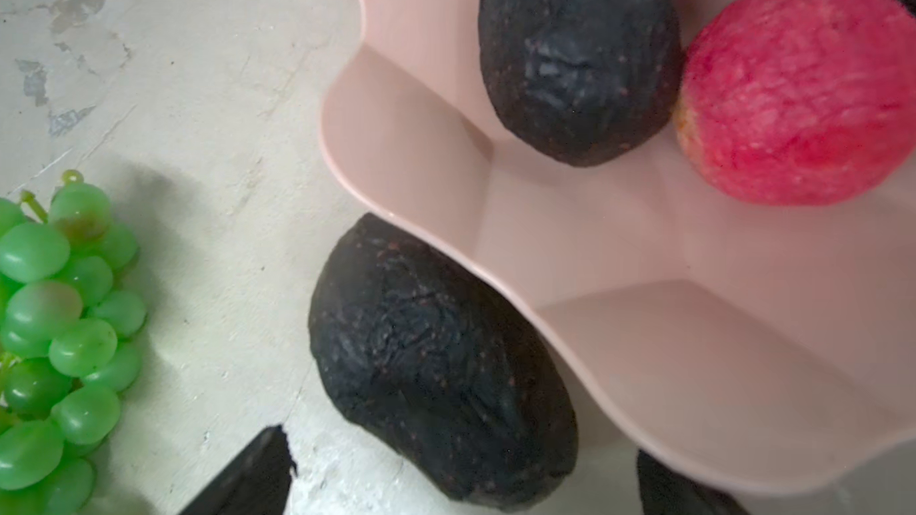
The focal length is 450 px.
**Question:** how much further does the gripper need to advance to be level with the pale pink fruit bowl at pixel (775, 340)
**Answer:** 1.5 cm

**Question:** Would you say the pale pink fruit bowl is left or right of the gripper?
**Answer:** right

